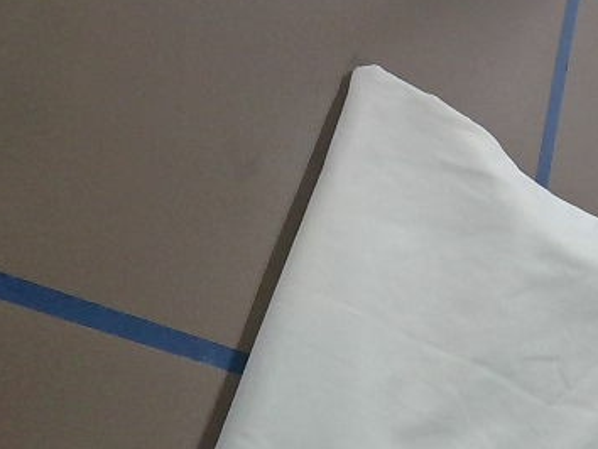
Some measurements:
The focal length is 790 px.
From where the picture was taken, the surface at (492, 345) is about 42.0cm away.
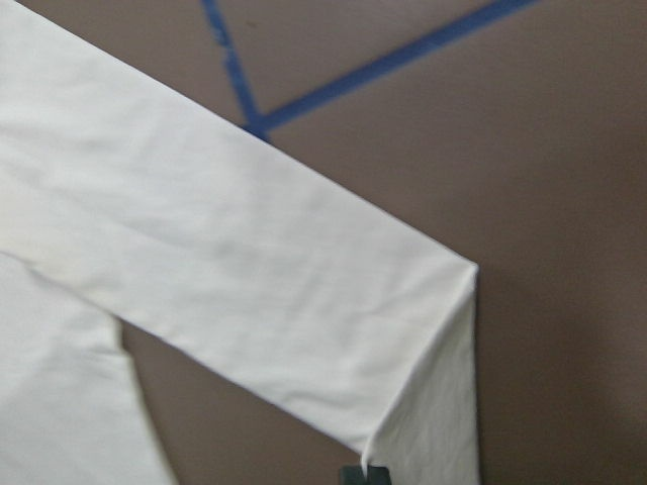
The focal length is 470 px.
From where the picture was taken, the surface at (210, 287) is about 30.3cm away.
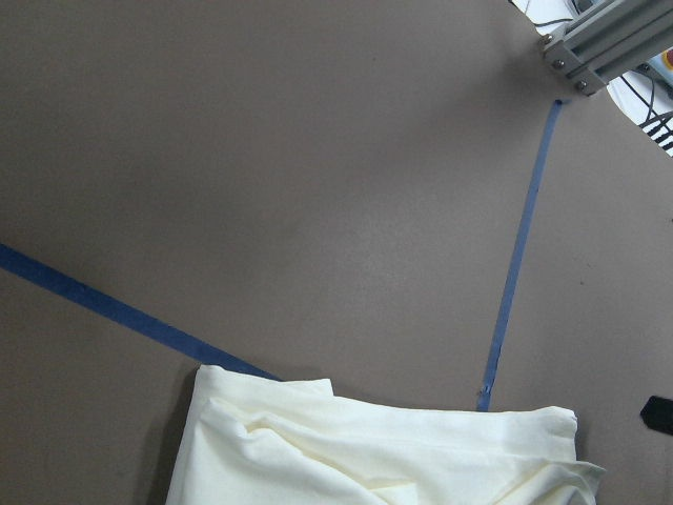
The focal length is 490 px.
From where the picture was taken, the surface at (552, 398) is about 36.8cm away.
